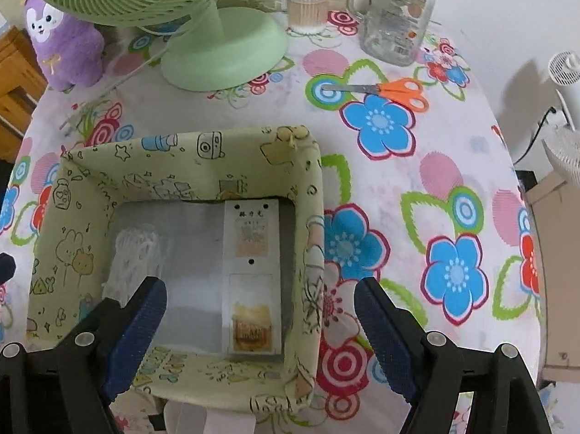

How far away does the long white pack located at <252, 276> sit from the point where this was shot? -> About 0.204 m.
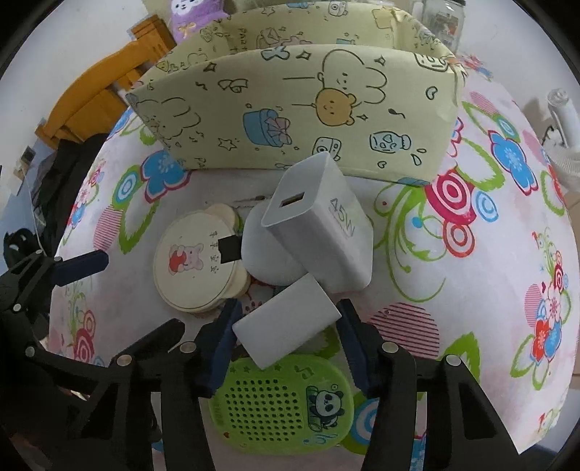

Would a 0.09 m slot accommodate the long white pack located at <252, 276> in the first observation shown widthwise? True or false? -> true
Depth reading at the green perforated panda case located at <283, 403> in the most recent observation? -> It's about 0.109 m away.
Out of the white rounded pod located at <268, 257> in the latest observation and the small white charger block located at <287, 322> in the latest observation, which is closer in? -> The small white charger block.
